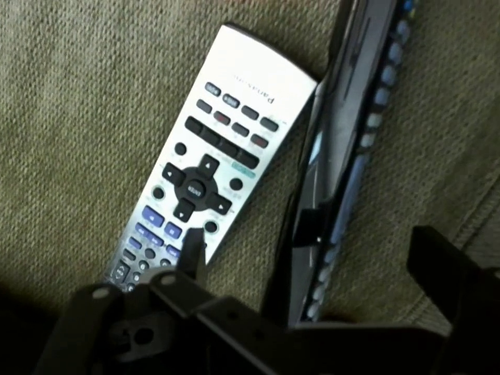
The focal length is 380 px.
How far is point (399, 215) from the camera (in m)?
0.200
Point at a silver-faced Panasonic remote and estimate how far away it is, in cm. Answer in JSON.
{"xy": [252, 90], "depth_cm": 17.7}
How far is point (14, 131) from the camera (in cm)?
23.3
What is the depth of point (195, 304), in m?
0.100
